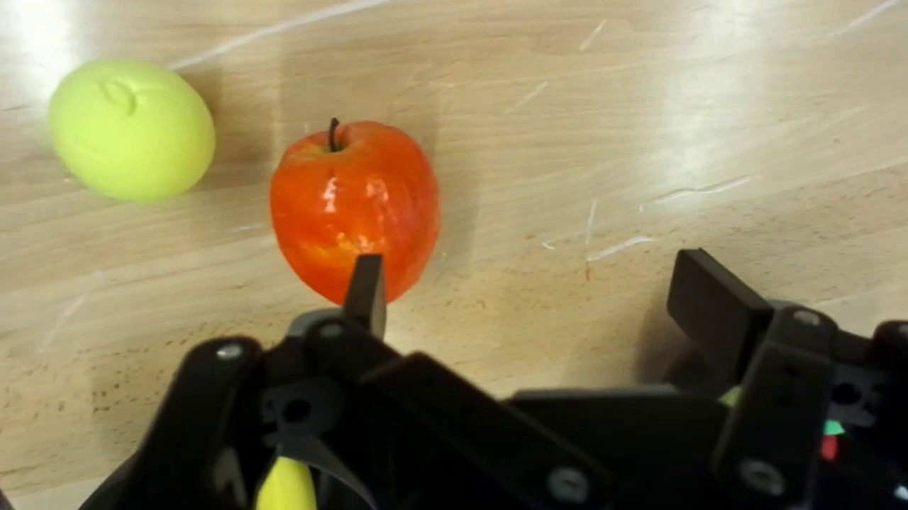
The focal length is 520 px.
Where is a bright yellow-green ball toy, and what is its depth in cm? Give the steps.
Pixel: (130, 115)
Edges: (132, 59), (132, 200)
Size in the image = 200 - 59 = 141 px
True size ≈ 5.7 cm
Depth = focal length * true size / size in the image = 520 * 5.7 / 141 = 21.0 cm
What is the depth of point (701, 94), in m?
0.29
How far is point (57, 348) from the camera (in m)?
0.29
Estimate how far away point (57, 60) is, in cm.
23.9
